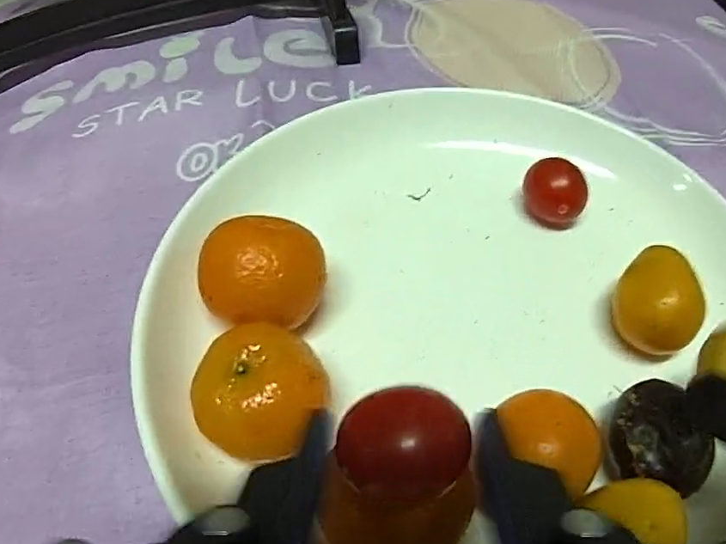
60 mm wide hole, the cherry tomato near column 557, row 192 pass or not yes
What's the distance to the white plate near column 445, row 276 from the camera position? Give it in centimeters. The camera is 21.8 cm from the white plate near column 445, row 276.
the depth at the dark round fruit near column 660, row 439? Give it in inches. The depth is 5.8 in.
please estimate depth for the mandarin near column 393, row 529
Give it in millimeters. I'd say 125 mm.
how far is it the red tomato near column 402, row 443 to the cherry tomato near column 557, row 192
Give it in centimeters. Close to 15.3 cm.
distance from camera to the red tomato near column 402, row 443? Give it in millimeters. The red tomato near column 402, row 443 sits about 103 mm away.
